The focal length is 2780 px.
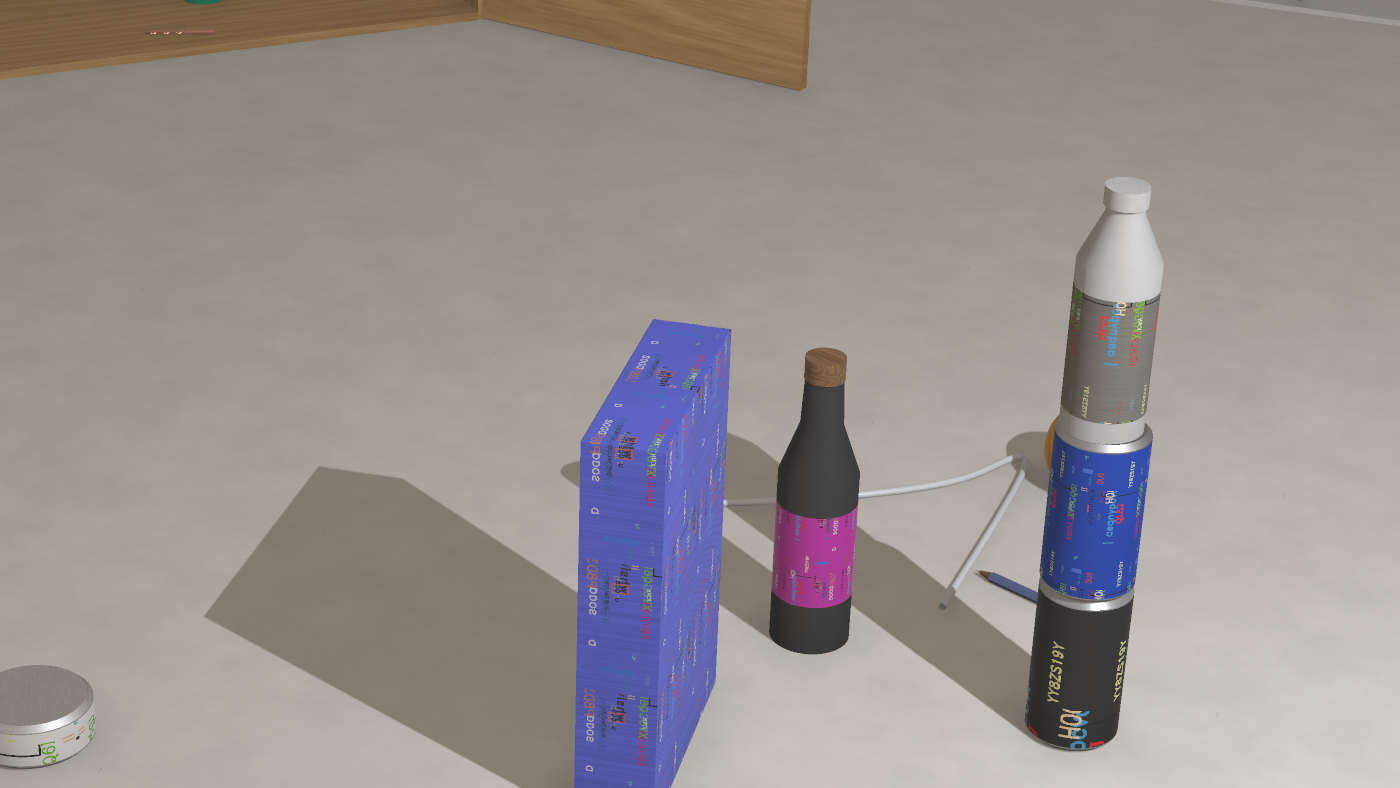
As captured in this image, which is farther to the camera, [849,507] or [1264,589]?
[1264,589]

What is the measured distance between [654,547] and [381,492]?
1.805 feet

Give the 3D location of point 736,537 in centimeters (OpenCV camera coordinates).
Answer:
(2.9, 11.4, 221.4)

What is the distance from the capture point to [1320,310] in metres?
2.647

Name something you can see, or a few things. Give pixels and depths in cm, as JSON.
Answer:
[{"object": "bottle", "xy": [1113, 320], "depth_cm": 180.9}]

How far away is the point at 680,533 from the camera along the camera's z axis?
71.28 inches

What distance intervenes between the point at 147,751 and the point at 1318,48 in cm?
192.0

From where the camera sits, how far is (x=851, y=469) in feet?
6.591

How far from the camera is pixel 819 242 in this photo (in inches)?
108.26

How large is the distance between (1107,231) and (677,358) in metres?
0.295

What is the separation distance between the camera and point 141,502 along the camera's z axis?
223.0 cm

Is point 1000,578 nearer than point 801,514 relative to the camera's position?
No

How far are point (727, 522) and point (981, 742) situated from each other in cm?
35.4

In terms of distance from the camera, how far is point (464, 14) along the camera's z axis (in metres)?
3.299

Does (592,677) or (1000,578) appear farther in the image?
(1000,578)

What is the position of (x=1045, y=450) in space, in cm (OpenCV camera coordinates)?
(28.4, 4.6, 228.4)

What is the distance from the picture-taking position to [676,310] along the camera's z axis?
8.512 ft

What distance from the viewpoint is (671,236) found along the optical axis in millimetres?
2750
